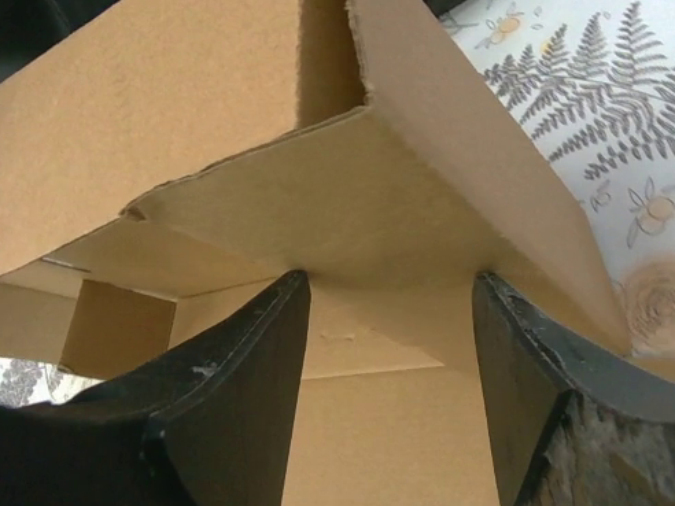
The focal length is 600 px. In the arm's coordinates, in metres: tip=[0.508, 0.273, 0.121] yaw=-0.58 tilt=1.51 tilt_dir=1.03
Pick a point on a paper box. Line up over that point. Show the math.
Paper box: at (259, 130)
Spot straight below the gripper: (389, 285)
Offset right in the image ≈ 0.011 m, ignoring height (the point only appears left of the landing spot because of the viewpoint)
Offset up in the image ≈ -0.001 m
Image right, in the arm's axes = (cos(yaw), sin(yaw)) = (cos(-0.58), sin(-0.58)) = (0.836, -0.548)
Image up, in the arm's axes = (-sin(yaw), cos(yaw)) = (0.548, 0.836)
Move = offset right × image right + offset up × image up = 0.011 × (0.836, -0.548) + (-0.001) × (0.548, 0.836) = (0.009, -0.007) m
Target = tip + move = (0.508, 0.273) + (0.009, -0.007) = (0.517, 0.266) m
Distance to move = √(0.009² + (-0.007)²) = 0.011 m
Lined up already (within 0.02 m)? 0.011 < 0.02, so yes
